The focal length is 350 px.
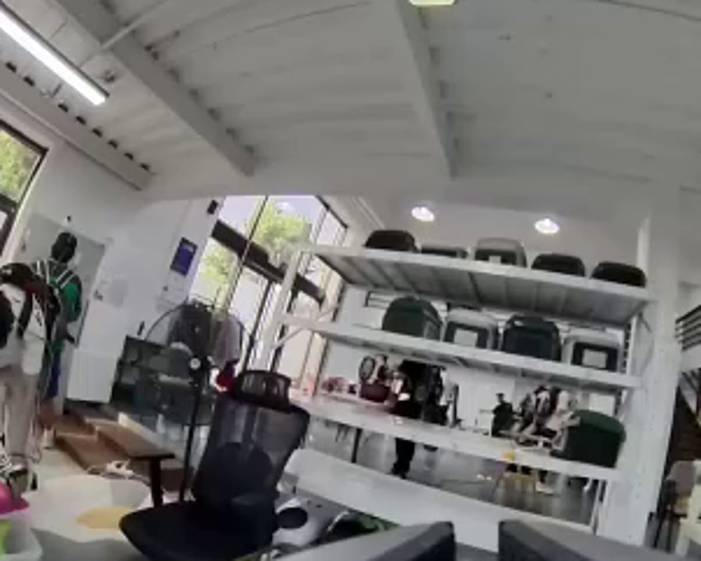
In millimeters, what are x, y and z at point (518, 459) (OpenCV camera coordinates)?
(665, 749, 1217)

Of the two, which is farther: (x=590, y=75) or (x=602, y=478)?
(x=590, y=75)

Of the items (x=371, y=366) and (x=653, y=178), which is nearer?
(x=653, y=178)

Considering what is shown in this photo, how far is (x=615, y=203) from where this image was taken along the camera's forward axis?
6.370 feet

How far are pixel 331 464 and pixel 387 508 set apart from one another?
2.170ft

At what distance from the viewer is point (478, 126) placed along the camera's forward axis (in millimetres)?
2177

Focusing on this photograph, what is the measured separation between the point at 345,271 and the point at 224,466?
135.8 cm

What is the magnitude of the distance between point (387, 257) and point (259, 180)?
2.108 m

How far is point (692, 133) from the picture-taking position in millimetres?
1358

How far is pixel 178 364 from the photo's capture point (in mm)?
3546

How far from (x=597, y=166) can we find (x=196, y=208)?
504.6 centimetres

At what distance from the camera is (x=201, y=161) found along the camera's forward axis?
3955mm

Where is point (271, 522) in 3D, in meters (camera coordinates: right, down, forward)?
(-0.410, 1.003, 1.359)

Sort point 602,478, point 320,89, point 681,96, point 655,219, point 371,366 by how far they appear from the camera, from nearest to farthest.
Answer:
point 602,478
point 681,96
point 655,219
point 320,89
point 371,366

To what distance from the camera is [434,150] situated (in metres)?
2.284

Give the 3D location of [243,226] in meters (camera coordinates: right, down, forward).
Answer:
(-1.820, -0.917, 6.364)

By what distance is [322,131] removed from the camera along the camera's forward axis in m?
2.854

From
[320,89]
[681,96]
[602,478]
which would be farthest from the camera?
[320,89]

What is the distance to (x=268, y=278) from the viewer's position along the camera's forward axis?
23.216 feet

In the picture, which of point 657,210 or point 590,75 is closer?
point 590,75

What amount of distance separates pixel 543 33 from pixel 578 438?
1.946 meters

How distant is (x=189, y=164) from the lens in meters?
4.066

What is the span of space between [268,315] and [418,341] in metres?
5.777
